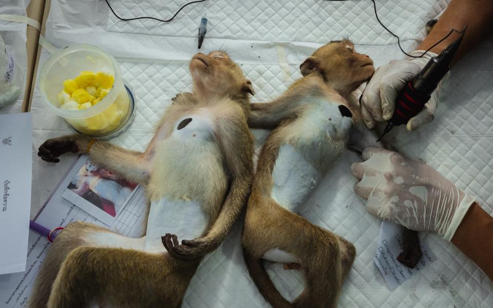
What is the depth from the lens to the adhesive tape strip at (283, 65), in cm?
58.8
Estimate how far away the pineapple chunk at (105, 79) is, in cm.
48.9
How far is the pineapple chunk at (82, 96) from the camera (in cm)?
47.7
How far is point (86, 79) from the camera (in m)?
0.489
